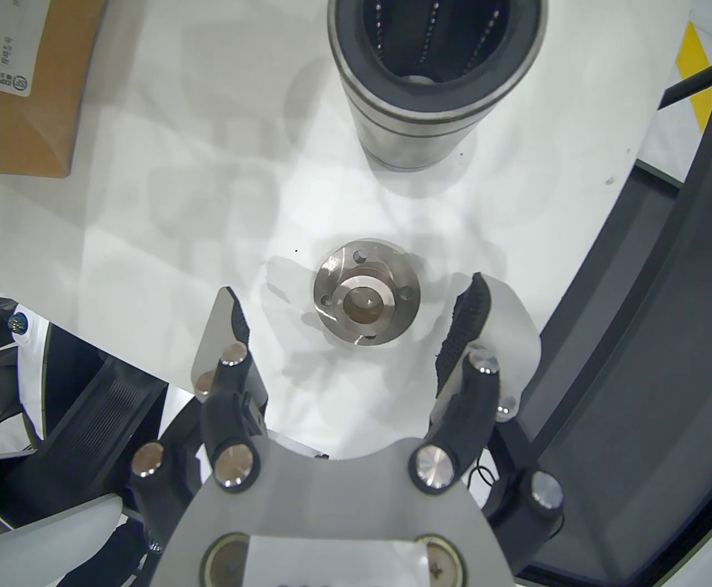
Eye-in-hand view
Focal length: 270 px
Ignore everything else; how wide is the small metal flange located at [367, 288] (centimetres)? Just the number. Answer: 5.5
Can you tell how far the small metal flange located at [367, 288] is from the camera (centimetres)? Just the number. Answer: 12.8
